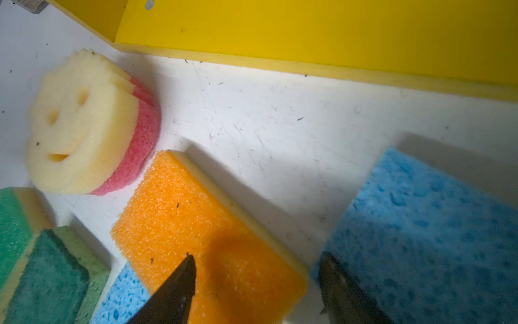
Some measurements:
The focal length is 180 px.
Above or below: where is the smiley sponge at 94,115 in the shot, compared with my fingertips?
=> Above.
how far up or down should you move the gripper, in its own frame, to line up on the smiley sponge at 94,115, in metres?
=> up 0.057
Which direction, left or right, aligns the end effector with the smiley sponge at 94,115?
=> left
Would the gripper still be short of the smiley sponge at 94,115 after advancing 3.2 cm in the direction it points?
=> Yes.
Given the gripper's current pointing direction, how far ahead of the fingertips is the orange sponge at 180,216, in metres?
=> 0.024
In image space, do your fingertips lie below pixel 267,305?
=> No.
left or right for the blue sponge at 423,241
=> right
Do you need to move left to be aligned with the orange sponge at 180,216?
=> Yes.
